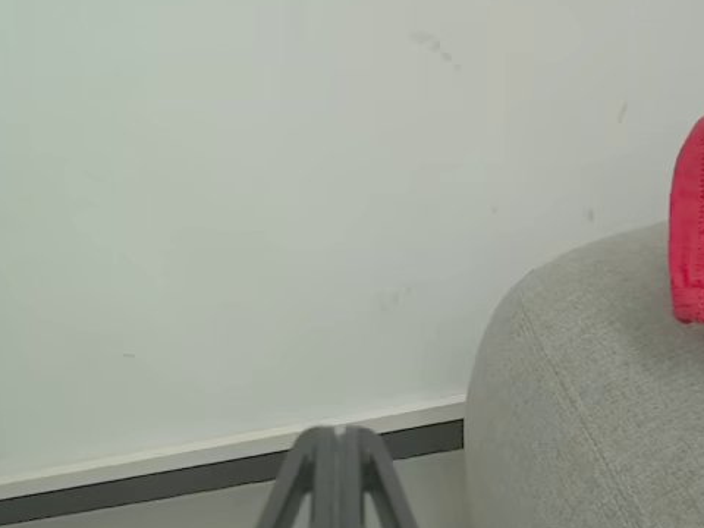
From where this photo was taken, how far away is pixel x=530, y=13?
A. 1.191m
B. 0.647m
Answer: B
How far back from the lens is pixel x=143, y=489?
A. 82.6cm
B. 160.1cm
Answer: A
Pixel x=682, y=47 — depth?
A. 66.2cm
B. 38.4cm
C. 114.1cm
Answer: A
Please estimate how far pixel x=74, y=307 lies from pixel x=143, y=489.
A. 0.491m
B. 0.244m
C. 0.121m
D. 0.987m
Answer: B
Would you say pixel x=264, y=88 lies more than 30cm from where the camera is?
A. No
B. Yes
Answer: B
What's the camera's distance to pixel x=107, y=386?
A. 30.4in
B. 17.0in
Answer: A
